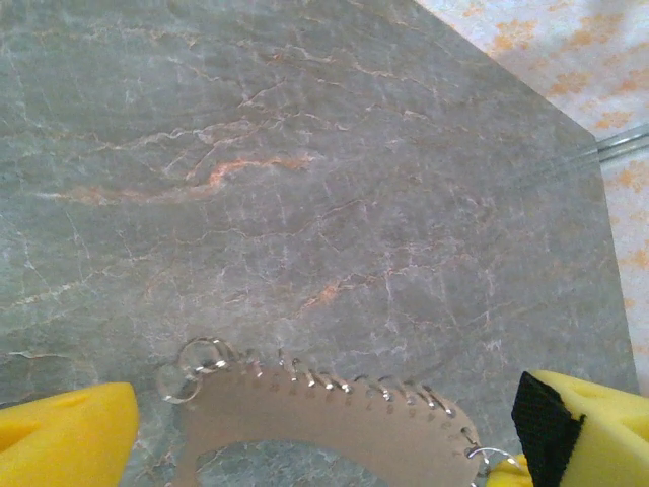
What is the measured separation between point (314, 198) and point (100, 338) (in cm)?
17.0

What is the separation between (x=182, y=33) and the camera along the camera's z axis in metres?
0.269

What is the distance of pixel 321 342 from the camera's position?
281 millimetres

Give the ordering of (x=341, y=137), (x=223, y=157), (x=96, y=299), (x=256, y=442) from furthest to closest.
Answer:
(x=341, y=137)
(x=223, y=157)
(x=256, y=442)
(x=96, y=299)

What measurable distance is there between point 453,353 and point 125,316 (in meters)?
0.274

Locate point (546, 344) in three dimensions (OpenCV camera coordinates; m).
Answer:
(0.259, 0.114, 0.452)

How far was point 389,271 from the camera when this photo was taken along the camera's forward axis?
0.334 metres

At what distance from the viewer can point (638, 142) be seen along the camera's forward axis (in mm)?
654

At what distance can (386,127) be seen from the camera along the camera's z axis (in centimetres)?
37.0

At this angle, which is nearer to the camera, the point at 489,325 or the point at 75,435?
the point at 75,435

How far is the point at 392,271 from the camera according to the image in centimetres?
33.6

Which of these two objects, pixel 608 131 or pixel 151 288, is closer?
pixel 151 288

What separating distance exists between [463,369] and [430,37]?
1.179 ft

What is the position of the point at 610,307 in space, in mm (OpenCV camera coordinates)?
(425, 93, 576)

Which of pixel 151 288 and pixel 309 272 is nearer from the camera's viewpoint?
pixel 151 288

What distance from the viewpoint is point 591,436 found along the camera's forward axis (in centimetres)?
6.6

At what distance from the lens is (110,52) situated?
0.782 feet

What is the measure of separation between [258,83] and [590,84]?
0.525 meters

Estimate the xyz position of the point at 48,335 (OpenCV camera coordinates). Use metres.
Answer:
(-0.132, 0.044, 0.193)

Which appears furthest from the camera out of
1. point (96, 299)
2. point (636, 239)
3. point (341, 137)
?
point (636, 239)

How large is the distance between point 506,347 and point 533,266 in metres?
0.121

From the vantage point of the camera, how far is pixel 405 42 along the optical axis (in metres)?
0.417

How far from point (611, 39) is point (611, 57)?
0.035m
